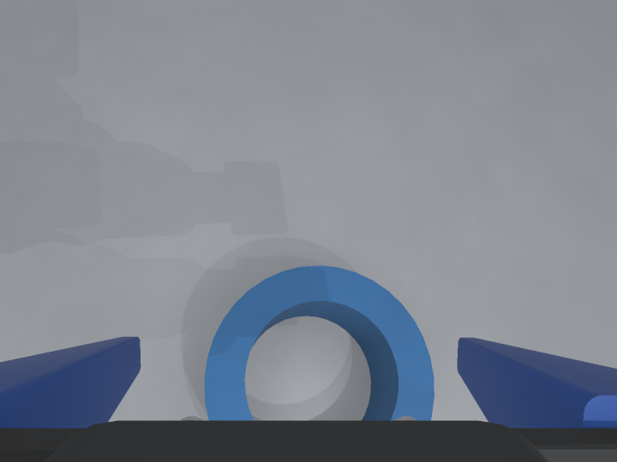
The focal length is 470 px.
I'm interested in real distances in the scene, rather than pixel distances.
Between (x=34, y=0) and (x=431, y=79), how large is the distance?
292 millimetres

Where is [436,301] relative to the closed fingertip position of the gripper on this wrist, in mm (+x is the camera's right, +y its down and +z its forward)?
(85, 8, 159)

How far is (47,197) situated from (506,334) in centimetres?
29.9

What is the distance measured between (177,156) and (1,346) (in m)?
0.147

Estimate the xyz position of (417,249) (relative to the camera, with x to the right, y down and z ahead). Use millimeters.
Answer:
(73, 12, 313)

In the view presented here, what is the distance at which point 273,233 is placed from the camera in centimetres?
30.0

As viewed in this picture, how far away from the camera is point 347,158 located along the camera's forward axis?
0.327 m

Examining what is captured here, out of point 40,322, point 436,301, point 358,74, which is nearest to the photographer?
point 40,322

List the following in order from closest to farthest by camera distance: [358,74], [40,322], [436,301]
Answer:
[40,322] < [436,301] < [358,74]

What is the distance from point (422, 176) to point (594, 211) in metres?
0.133

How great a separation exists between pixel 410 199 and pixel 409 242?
1.24 inches

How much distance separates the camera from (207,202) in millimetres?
300

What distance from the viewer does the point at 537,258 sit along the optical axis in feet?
1.066

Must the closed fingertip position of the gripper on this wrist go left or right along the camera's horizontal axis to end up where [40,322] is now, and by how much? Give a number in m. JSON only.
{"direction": "left", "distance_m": 0.146}

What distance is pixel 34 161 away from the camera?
29.0 centimetres

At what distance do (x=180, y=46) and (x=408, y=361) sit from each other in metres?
0.263

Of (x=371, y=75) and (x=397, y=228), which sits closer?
(x=397, y=228)

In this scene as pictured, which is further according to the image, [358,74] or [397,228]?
[358,74]

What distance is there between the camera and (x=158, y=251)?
284 millimetres

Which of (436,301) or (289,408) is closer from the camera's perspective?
(289,408)

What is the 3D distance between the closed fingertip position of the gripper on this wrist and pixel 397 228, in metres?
0.187

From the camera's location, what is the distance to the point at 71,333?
26.1cm

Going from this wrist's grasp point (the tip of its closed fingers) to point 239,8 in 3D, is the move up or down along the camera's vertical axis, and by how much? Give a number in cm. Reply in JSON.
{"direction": "up", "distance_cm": 20.7}

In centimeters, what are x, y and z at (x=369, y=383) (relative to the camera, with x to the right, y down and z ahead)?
(3.6, 9.1, 27.8)

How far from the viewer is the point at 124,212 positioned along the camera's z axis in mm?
289

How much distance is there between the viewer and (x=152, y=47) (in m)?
0.331

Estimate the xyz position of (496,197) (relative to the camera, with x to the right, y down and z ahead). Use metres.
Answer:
(0.135, -0.024, 0.336)
